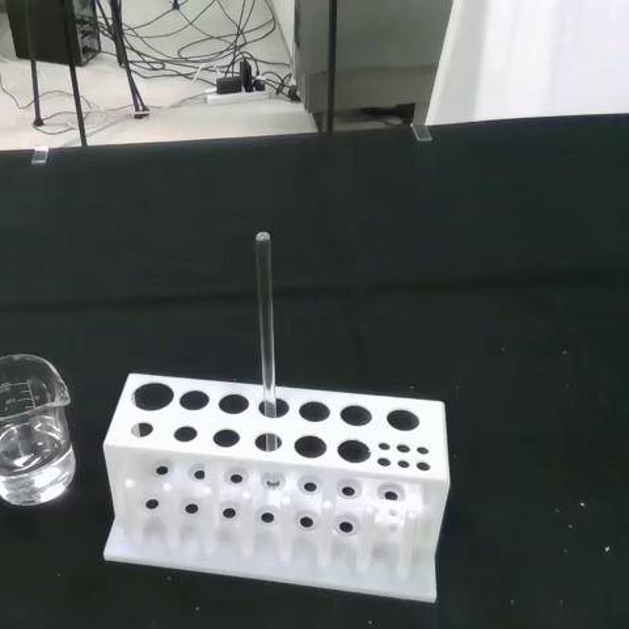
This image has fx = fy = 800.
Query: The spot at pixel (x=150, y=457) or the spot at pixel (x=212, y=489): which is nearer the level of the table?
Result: The spot at pixel (x=212, y=489).
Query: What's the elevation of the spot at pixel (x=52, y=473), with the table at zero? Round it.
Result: 1 inch.
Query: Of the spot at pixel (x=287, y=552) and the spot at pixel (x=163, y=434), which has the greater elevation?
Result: The spot at pixel (x=163, y=434).
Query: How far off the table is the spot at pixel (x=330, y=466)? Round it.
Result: 3 inches.
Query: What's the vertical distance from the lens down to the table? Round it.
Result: 20 inches.
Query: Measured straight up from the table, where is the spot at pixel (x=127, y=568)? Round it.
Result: 0 inches.
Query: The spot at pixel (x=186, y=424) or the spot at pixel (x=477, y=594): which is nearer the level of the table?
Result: The spot at pixel (x=477, y=594).
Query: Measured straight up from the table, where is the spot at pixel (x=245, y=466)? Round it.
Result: 3 inches.
